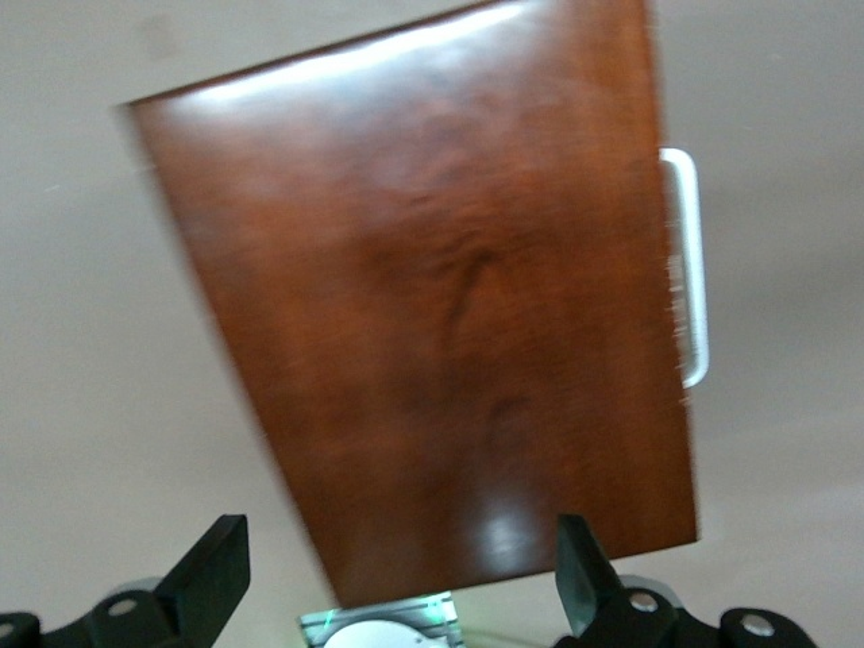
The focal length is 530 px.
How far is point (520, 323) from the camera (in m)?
0.29
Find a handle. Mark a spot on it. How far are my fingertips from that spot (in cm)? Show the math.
Where the fingertips would meet: pixel (403, 527), depth ≈ 16.4 cm
Handle: pixel (682, 168), depth ≈ 46.2 cm
Ahead = object depth − fingertip depth = 46.2 − 16.4 = 29.8 cm
Right of the fingertips ≈ 22.9 cm
Down from the fingertips ≈ -20.6 cm
Total distance = √(ahead² + right² + down²) = √(29.8² + 22.9² + (-20.6)²) = 42.9 cm
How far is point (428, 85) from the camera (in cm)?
25.0
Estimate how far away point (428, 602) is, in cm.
64.4
